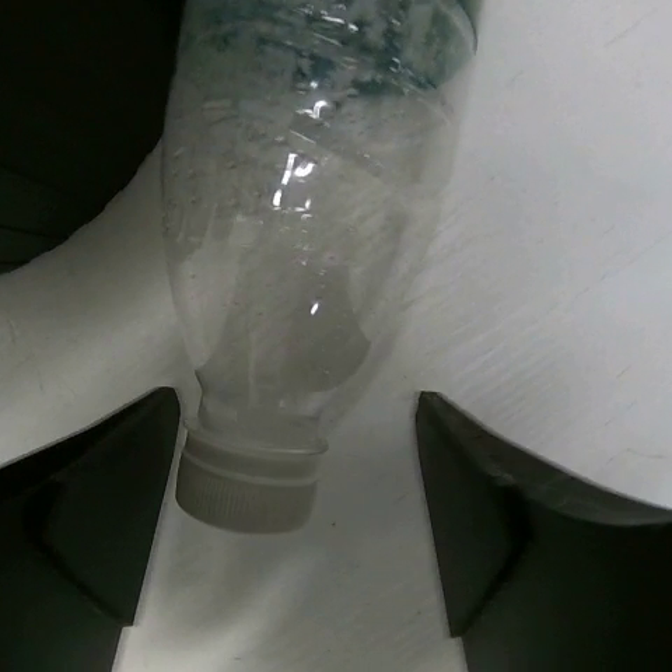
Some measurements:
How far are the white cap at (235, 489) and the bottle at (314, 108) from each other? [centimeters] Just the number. 7.3
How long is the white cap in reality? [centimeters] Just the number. 2.8
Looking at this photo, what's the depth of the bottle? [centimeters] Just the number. 10.0
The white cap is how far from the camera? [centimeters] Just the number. 10.6
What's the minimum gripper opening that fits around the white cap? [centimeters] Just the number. 1.6
